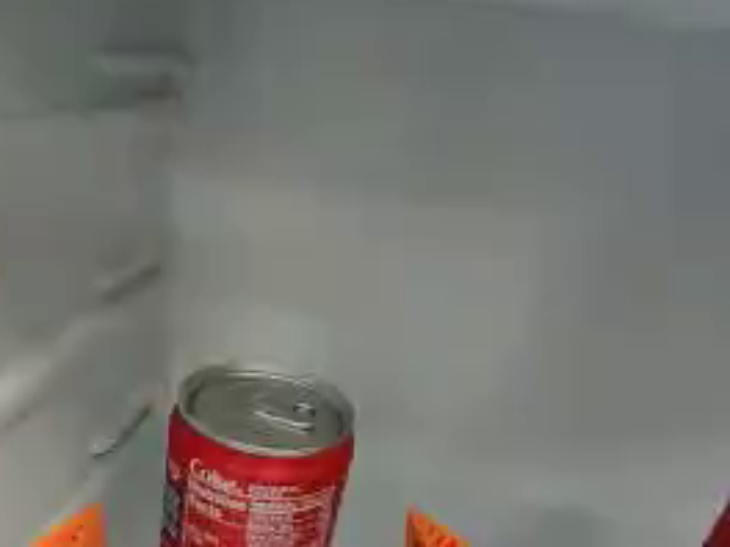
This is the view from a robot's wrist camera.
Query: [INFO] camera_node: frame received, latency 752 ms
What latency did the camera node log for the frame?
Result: The camera node logged a latency of 752 ms.
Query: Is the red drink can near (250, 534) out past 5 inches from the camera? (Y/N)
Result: Y.
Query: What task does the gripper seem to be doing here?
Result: Picking up or placing a drink can
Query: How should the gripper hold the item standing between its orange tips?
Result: Grip it gently around the sides and keep it upright so the thin metal doesn't dent.
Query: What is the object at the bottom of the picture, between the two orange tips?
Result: A red drink can
